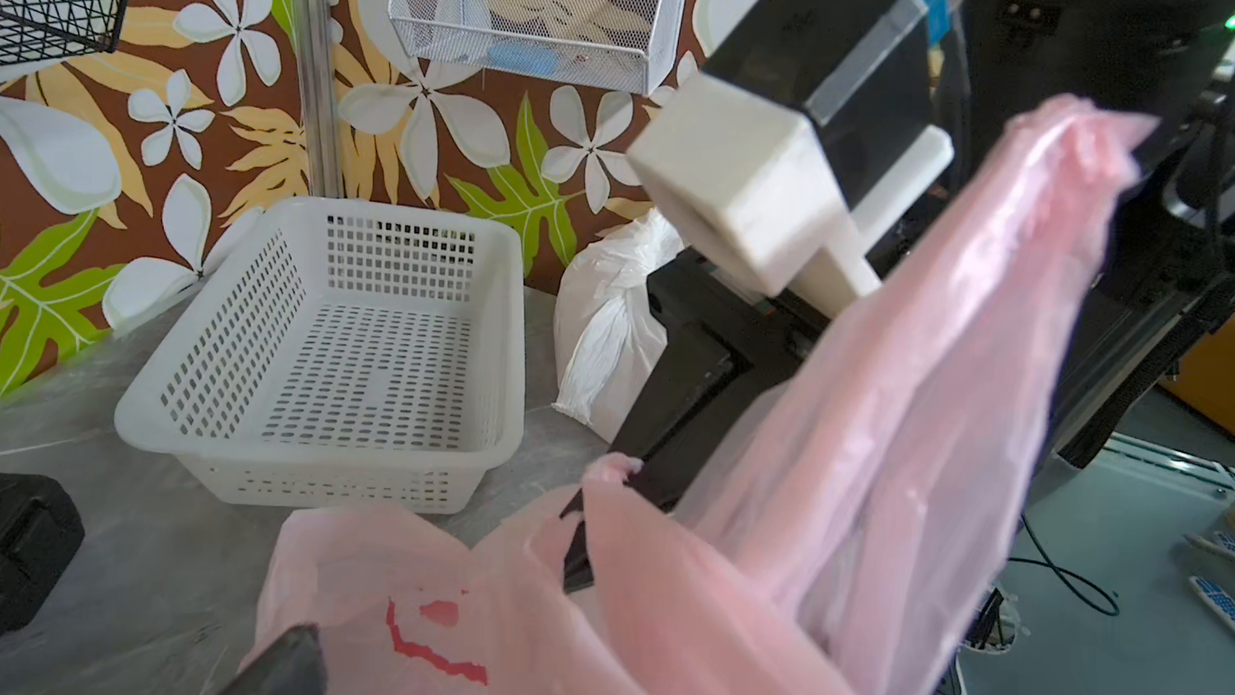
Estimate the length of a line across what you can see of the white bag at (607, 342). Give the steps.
True size: about 19.0 cm
Edges: (592, 428), (629, 223)
Apparent size = sqrt((629 - 592)^2 + (428 - 223)^2) = 208 px
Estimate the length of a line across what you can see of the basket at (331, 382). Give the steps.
True size: about 26.9 cm
Edges: (160, 344), (523, 363)
Apparent size = sqrt((523 - 160)^2 + (363 - 344)^2) = 363 px
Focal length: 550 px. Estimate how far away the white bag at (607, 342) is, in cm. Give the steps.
Depth = focal length * true size / apparent size = 550 * 19.0 / 208 = 50.2 cm
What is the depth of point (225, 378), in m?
0.462
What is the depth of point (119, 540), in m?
0.399
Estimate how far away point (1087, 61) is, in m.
0.124
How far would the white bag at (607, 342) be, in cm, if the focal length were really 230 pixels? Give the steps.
Depth = focal length * true size / apparent size = 230 * 19.0 / 208 = 21.0 cm
